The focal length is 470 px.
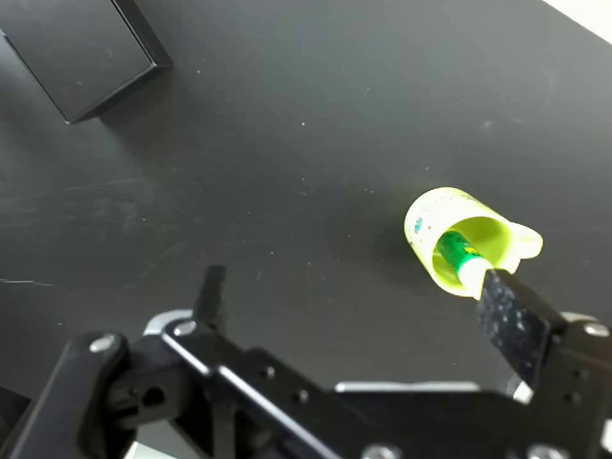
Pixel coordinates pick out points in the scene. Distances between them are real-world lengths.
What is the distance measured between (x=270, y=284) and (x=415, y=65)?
28.8cm

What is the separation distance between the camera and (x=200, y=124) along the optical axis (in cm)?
49.3

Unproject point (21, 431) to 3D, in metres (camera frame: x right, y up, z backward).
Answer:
(-0.556, -0.395, -0.872)

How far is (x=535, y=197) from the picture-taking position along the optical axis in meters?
0.541

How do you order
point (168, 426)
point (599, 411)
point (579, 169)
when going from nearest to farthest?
point (599, 411), point (579, 169), point (168, 426)

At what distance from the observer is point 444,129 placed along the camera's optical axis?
0.509 m

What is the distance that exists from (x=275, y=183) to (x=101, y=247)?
0.717 feet

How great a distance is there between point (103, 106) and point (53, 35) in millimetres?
72

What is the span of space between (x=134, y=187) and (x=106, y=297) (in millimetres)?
147

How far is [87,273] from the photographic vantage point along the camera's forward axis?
0.544 meters

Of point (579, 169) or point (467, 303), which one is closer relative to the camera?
point (579, 169)

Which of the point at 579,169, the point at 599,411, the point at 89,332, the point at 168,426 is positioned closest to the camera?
the point at 599,411

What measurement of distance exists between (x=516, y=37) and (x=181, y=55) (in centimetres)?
33.5

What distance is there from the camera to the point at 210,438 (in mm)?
101

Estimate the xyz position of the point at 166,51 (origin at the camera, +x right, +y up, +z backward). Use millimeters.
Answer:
(-142, 181, -467)

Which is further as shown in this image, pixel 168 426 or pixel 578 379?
pixel 168 426

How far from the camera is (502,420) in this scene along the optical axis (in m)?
0.091

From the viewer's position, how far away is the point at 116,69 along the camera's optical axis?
15.70 inches

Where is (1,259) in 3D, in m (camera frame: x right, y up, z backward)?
(-0.363, -0.036, -0.532)

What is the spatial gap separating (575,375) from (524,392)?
0.608m

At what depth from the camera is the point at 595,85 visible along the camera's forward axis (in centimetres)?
50.2

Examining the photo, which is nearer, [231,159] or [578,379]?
[578,379]

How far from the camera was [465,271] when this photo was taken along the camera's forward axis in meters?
0.456
